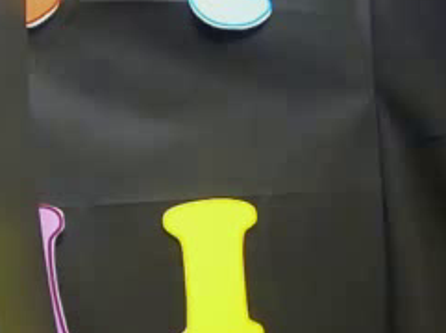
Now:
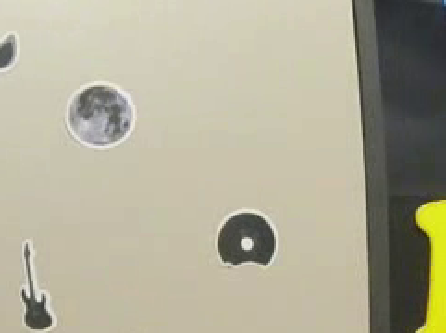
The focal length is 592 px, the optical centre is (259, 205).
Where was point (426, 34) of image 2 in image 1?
[171, 34]
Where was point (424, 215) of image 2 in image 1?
[172, 219]
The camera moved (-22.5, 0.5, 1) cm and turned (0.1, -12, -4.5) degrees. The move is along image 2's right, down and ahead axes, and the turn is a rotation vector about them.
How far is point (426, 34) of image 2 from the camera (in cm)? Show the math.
Same point in image 1: (171, 34)
Lens distortion: too large to triangulate
Depth by eye ≈ 100.3 cm
